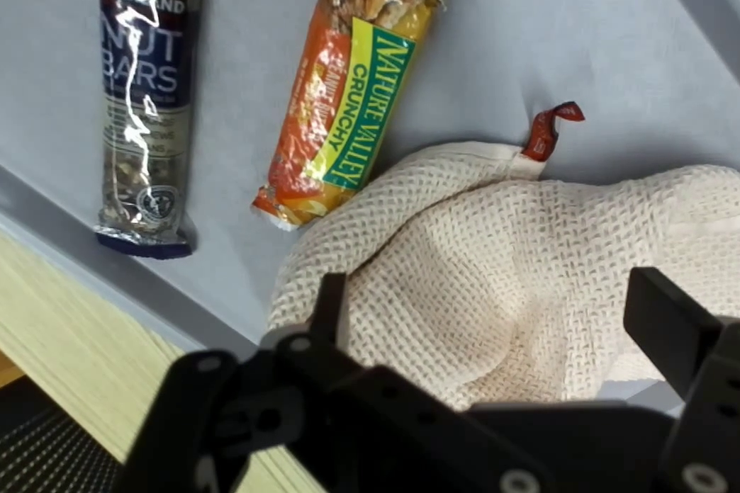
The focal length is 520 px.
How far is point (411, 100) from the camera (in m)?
0.225
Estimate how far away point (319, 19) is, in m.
0.194
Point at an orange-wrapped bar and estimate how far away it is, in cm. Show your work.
Position in the image: (351, 103)
Endpoints: (294, 81), (387, 120)
Span in pixels = √((387 - 294)² + (120 - 81)²) = 101 px
True span ≈ 4.0 cm
Distance from the camera = focal length × true span / span in pixels = 520 × 4.0 / 101 = 20.6 cm
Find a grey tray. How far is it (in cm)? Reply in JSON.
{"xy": [485, 61], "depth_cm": 21.6}
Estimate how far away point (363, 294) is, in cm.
21.9
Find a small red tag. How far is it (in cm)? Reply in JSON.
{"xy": [547, 131], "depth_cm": 22.4}
